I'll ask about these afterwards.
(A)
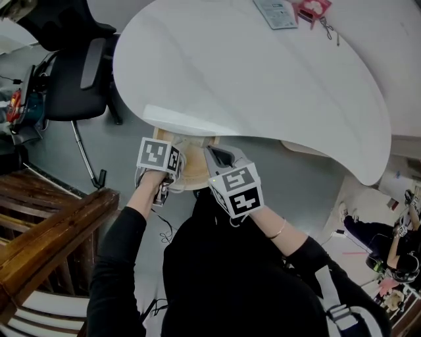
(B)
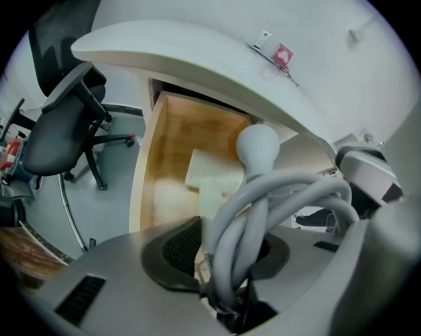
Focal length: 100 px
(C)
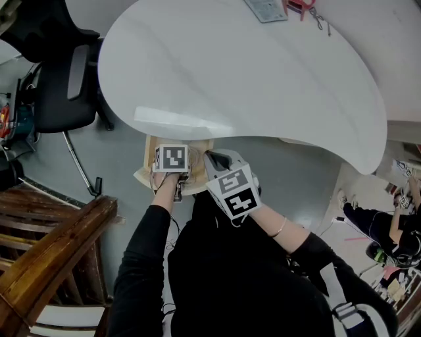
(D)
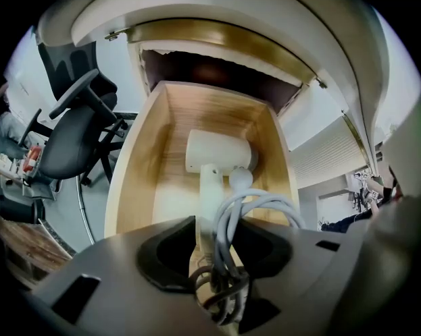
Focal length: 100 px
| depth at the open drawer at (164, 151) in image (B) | 9.3 inches |
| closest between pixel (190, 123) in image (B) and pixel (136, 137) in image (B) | pixel (190, 123) in image (B) |
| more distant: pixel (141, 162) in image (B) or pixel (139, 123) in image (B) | pixel (139, 123) in image (B) |
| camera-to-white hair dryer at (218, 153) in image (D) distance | 5.4 inches |
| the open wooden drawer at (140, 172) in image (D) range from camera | 4.5 inches |
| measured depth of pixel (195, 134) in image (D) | 5.6 inches |
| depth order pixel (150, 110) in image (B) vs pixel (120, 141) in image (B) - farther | pixel (120, 141) in image (B) |
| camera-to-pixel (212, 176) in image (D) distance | 4.7 inches |
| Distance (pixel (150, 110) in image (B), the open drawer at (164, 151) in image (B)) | 3.9 inches |
